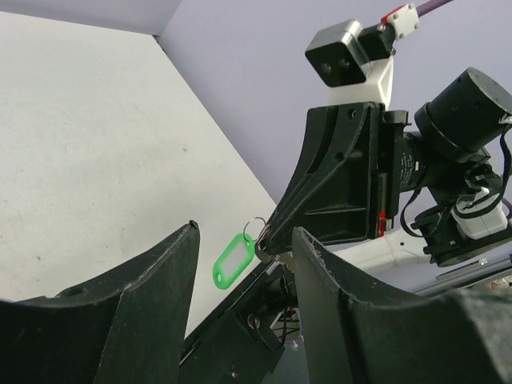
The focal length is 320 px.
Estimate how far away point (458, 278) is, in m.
0.73
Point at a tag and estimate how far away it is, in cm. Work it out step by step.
Location: (237, 256)
Endpoints: (222, 253), (244, 270)
Size in pixels = √((244 − 222)² + (270 − 253)²) = 28 px
Real size ≈ 2.0 cm
Depth = focal length × real size / size in pixels = 320 × 2.0 / 28 = 22.9 cm
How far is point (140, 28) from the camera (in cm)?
88.1
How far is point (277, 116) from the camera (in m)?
0.85
